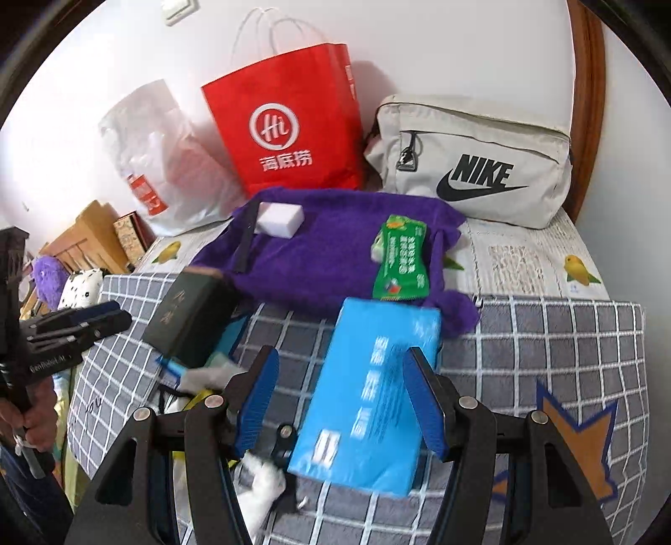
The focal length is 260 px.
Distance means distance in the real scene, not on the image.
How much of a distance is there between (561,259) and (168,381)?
0.57 meters

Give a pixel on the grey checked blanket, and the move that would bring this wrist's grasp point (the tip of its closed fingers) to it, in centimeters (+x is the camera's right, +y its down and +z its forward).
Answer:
(545,336), offset (21.9, 1.8, 8.1)

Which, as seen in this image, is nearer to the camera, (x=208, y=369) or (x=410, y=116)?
(x=208, y=369)

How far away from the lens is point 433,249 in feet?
0.96

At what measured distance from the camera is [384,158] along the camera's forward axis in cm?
37.5

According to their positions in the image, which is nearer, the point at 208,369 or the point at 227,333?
the point at 208,369

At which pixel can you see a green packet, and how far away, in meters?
[400, 260], 0.278 meters

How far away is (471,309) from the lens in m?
0.25

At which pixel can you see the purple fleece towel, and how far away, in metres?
[335,252], 0.349 metres

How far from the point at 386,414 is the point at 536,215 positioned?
14.38 inches

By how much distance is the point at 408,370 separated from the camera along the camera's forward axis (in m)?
0.11

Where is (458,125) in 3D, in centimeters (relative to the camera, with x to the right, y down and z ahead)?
(16.7, -22.8, 28.8)

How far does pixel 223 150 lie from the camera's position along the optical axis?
46.4 cm

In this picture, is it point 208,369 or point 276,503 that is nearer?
point 276,503

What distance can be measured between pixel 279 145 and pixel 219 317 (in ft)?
0.93

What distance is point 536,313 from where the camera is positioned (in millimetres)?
224

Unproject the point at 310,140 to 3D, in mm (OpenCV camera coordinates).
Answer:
(-46, -224, 353)

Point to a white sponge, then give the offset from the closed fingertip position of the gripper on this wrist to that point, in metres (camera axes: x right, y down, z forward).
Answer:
[279,220], offset (-0.093, -0.133, 0.243)

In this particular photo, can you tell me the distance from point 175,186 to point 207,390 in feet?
1.17

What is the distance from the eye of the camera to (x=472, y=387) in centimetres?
20.6

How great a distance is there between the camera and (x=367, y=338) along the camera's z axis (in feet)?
0.66
